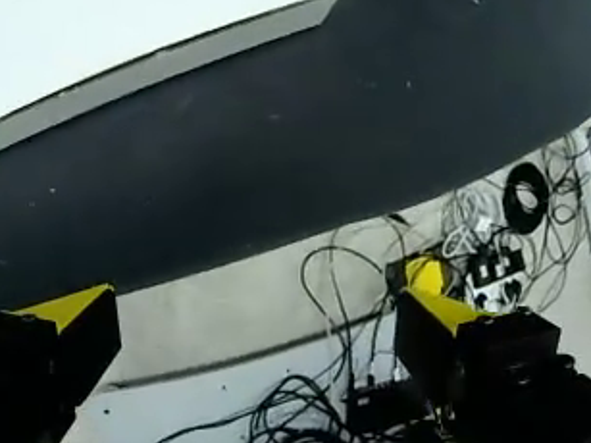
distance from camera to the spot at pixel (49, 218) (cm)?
Approximately 16.3 centimetres
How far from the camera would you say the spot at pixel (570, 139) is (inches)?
Approximately 46.2 inches
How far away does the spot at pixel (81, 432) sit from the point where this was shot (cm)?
Approximately 77.9 centimetres
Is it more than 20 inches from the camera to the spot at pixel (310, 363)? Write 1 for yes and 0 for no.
1
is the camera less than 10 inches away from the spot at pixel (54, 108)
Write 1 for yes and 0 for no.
1
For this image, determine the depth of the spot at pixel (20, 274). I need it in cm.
Approximately 16.1 centimetres
